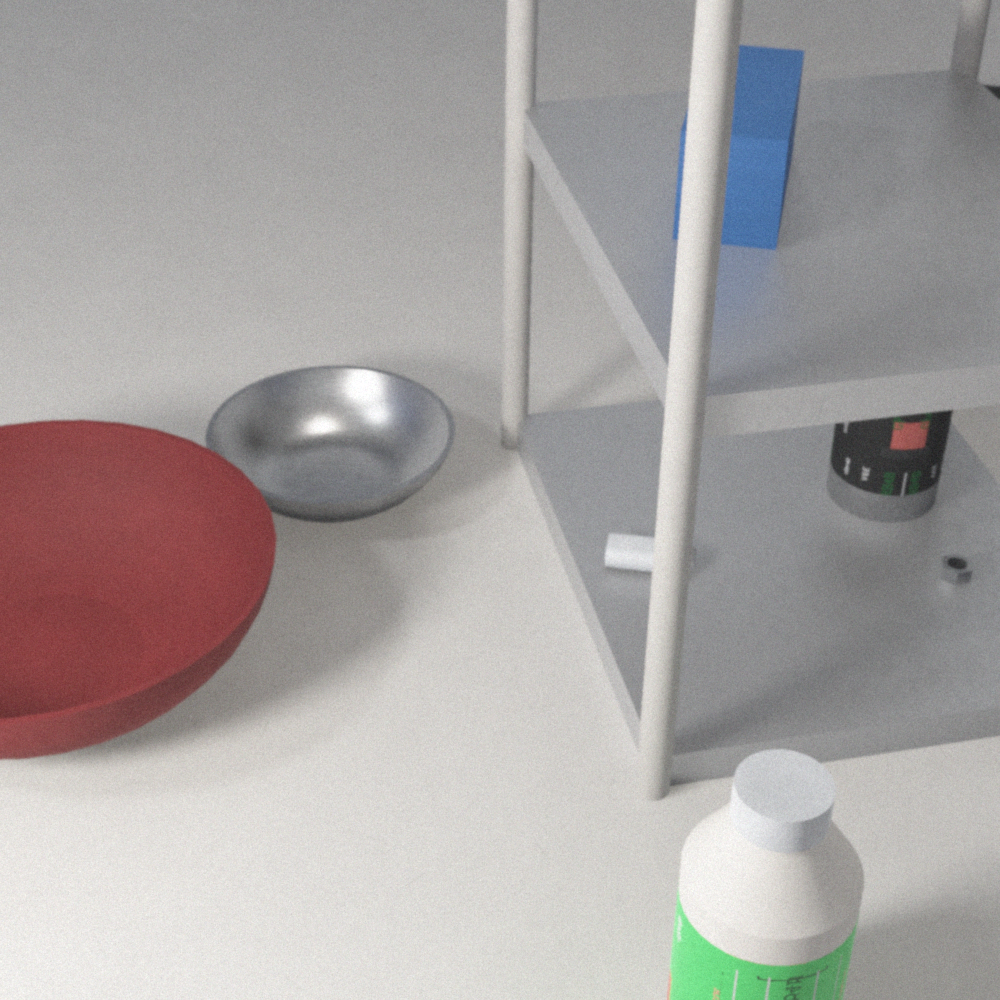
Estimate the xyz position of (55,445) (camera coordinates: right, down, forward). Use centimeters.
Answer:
(-19.8, -2.4, 79.1)

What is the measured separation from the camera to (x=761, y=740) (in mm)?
686

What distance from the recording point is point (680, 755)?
0.680 meters

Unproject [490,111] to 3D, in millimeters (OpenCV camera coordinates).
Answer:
(-6, -263, 1204)

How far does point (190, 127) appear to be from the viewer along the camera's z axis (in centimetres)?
117.8

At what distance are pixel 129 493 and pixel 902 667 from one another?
0.343m

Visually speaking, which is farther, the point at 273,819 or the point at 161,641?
the point at 161,641

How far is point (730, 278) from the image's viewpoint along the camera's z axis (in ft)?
2.129

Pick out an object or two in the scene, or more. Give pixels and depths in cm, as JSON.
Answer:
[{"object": "nut", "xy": [956, 569], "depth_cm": 76.3}, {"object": "bottle", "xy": [767, 890], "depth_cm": 52.4}]

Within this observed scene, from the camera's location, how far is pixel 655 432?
859 millimetres

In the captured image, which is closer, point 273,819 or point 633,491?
point 273,819

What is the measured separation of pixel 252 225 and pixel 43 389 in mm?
204

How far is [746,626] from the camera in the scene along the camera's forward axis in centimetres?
74.1

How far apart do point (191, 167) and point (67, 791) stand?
0.552m

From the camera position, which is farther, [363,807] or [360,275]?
[360,275]

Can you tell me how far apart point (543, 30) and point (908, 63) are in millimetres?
268

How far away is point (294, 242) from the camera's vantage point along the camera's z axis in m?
1.048

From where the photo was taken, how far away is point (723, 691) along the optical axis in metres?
0.708
